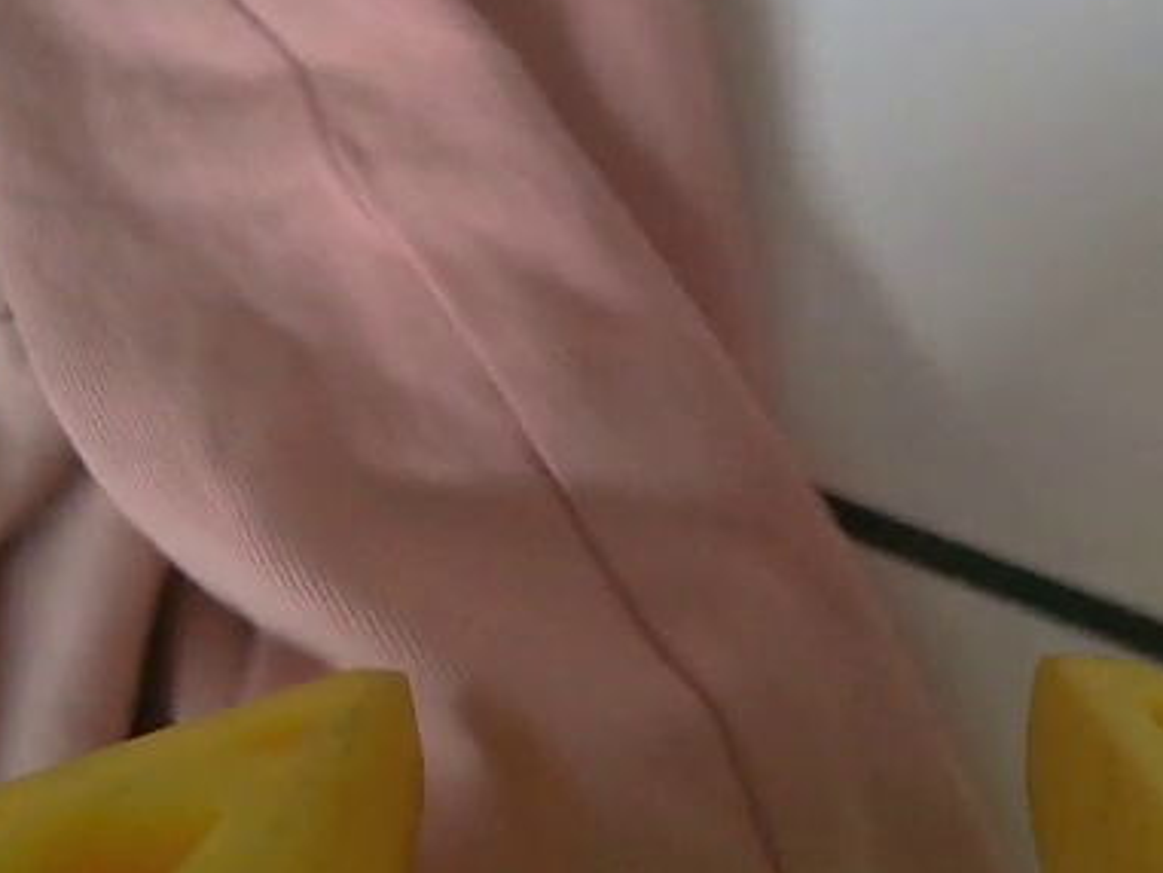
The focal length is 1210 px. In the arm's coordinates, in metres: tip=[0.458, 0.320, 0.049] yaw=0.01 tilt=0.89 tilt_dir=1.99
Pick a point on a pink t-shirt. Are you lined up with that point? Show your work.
Pink t-shirt: pixel (422, 303)
Spot straight below the gripper: (818, 721)
Offset right in the image ≈ -0.039 m
Offset up in the image ≈ 0.042 m
Image right, in the arm's axes = (cos(yaw), sin(yaw)) = (cos(0.01), sin(0.01)) = (1.000, 0.010)
Image up, in the arm's axes = (-sin(yaw), cos(yaw)) = (-0.010, 1.000)
Move = offset right * image right + offset up * image up = -0.039 * (1.000, 0.010) + 0.042 * (-0.010, 1.000) = (-0.039, 0.042) m
New position = tip + move = (0.458, 0.320) + (-0.039, 0.042) = (0.419, 0.362) m
Length of the move = sqrt((-0.039)^2 + 0.042^2) = 0.057 m
Lined up (within 0.02 m)? 0.057 >= 0.02, so no
